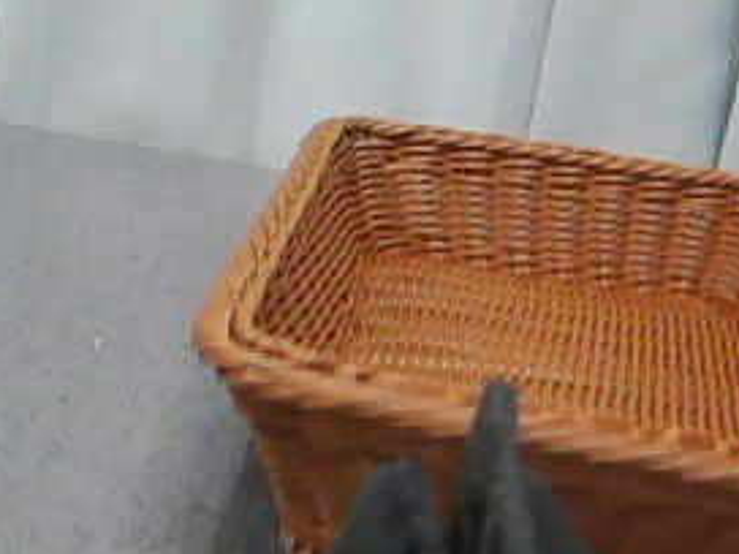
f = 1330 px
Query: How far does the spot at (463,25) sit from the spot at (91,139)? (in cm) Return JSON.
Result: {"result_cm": 23.0}
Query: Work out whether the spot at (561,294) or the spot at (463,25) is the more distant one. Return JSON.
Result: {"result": "spot at (463,25)"}
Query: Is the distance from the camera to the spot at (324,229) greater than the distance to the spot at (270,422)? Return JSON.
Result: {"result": true}
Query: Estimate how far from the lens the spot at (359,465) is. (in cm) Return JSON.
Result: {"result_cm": 33.3}
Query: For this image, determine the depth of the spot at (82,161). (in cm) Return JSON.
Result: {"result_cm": 74.8}
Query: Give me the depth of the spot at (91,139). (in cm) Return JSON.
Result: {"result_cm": 80.2}
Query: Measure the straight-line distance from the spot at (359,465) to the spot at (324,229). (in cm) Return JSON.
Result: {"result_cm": 20.5}
